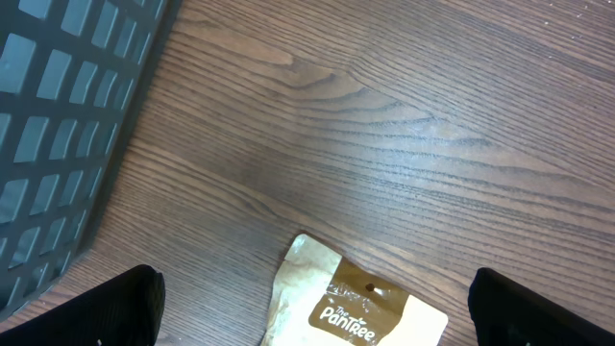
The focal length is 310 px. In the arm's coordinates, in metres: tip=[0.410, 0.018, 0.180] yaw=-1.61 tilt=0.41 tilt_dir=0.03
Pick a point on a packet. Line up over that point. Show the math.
Packet: at (338, 307)
Where the gripper would land: (314, 202)
Error right in the image ≈ 0.021 m
Error up in the image ≈ -0.085 m
Image right, in the arm's axes = (cos(yaw), sin(yaw)) = (cos(-1.61), sin(-1.61)) = (-0.039, -0.999)
Image up, in the arm's axes = (-sin(yaw), cos(yaw)) = (0.999, -0.039)
Move = error right × image right + error up × image up = 0.021 × (-0.039, -0.999) + (-0.085) × (0.999, -0.039) = (-0.086, -0.018) m
Goal = tip + move = (0.410, 0.018) + (-0.086, -0.018) = (0.324, 0.000) m
Length of the move = √((-0.086)² + (-0.018)²) = 0.088 m
Already lined up (within 0.02 m)? 0.088 ≥ 0.02, so no
